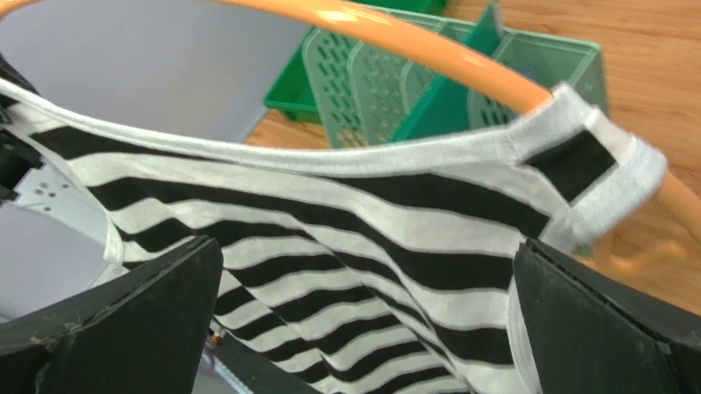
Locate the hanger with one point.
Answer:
(341,15)

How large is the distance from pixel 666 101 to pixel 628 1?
216mm

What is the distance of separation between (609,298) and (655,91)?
712mm

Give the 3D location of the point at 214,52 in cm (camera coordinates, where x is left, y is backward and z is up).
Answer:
(26.3, -100.8, 28.2)

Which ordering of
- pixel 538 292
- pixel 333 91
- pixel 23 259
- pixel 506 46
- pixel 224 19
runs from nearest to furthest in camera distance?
pixel 538 292 < pixel 506 46 < pixel 333 91 < pixel 23 259 < pixel 224 19

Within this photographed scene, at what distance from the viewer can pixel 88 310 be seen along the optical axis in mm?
91

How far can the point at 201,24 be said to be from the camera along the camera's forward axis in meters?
0.97

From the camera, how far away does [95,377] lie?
8.5 cm

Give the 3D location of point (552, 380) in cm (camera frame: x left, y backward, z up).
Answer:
(-4.6, -11.6, -4.2)

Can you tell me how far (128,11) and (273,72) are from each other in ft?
1.07

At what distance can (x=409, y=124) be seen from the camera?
0.41m

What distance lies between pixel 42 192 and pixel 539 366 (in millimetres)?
659

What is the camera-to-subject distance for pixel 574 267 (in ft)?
0.36

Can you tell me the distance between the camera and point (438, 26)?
1.738 ft

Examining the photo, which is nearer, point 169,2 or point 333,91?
point 333,91

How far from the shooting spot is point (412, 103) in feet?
1.75

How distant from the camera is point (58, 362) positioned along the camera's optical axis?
0.07m

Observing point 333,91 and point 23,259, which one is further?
point 23,259
